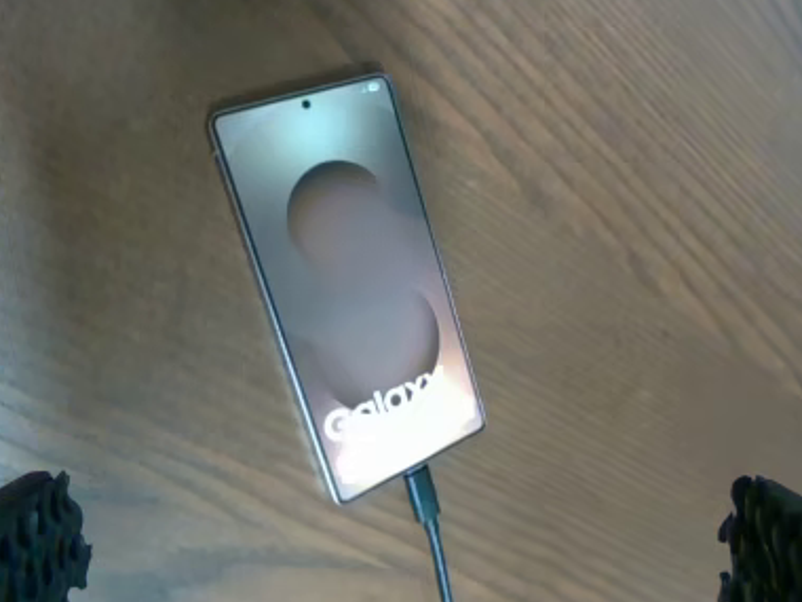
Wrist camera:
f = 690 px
Operator: What would a ruler say the phone is, lengthwise (cm)?
Robot: around 16.0 cm
Operator: Let me know the depth of the phone. Use cm.
Robot: The camera is 26.6 cm from the phone.
